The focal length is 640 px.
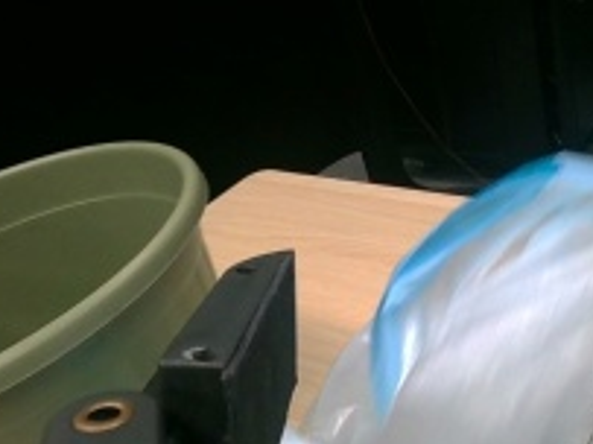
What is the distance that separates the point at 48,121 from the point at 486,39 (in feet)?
3.50

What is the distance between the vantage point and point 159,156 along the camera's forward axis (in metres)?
0.36

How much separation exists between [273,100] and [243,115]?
0.315 feet

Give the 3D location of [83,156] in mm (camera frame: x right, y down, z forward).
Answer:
(-124, -38, 399)

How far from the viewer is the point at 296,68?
1.56 metres

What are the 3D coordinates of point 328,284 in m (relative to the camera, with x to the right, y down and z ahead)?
(0.029, 0.054, 0.549)

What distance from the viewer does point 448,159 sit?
187.2 cm

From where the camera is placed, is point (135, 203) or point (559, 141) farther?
point (559, 141)

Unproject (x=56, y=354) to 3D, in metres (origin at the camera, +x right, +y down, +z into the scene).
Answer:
(-0.083, 0.047, 0.235)

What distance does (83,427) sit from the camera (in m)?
0.07

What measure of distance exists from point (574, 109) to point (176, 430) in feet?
5.90

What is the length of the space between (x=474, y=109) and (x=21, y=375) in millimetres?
1684

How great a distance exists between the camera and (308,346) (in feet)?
1.61

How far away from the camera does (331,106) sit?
167.3cm

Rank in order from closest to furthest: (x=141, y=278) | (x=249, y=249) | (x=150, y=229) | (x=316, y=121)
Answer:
1. (x=141, y=278)
2. (x=150, y=229)
3. (x=249, y=249)
4. (x=316, y=121)

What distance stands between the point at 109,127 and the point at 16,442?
106.8 centimetres

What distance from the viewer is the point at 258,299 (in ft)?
0.28

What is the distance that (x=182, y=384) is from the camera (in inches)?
2.75

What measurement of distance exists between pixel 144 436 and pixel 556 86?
171.9 cm

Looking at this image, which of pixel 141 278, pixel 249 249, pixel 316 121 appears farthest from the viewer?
pixel 316 121

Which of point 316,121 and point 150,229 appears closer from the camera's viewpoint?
point 150,229

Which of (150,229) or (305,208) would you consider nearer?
(150,229)

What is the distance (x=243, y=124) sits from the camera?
147.7 cm
